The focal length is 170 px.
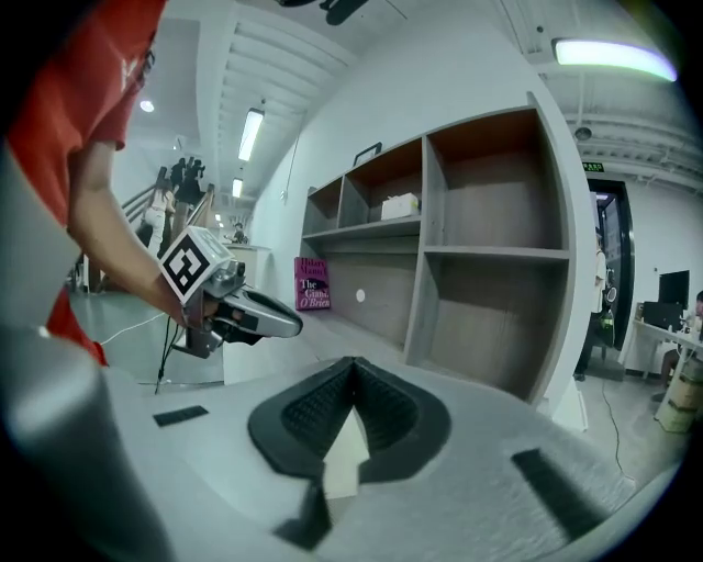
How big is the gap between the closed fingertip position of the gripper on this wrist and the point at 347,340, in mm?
403

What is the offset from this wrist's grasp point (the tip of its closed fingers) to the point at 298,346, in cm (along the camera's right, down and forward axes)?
(-14.0, 13.7, 30.8)

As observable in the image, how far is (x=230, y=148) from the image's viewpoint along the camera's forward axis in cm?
220.0

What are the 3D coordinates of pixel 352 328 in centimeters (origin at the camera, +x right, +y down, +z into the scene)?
(-0.3, 19.3, 58.7)

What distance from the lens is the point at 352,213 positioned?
571 millimetres

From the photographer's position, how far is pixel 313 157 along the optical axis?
1149 mm

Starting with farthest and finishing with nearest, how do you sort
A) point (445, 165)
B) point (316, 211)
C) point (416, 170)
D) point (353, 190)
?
point (316, 211) → point (353, 190) → point (416, 170) → point (445, 165)

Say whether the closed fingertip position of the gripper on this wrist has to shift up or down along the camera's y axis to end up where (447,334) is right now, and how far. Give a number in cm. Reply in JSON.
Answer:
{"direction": "down", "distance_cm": 9.6}

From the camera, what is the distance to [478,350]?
12.13 inches

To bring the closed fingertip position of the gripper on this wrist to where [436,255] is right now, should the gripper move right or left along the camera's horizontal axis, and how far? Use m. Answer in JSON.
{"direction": "right", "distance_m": 0.184}

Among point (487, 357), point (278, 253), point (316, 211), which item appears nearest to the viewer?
point (487, 357)

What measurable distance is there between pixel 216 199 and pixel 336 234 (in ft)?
18.294

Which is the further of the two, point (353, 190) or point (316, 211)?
point (316, 211)

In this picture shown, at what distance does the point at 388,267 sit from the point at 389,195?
0.837 ft

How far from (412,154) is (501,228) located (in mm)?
297

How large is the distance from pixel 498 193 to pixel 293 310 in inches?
32.27

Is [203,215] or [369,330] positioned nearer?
[369,330]

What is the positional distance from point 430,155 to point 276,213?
200.9 centimetres

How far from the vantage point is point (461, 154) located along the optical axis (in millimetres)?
322

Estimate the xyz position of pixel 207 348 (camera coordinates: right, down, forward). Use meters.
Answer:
(-0.190, 0.095, 0.164)

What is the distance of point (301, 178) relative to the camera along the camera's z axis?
4.285ft

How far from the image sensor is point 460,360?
0.336 meters

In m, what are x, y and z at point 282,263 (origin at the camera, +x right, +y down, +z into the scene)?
(-0.671, -0.116, 1.513)

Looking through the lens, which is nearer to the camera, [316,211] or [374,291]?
[374,291]

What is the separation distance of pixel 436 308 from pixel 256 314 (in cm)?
39.1

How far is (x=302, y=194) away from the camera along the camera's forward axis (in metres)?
1.241

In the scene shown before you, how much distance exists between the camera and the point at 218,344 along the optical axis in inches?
6.79
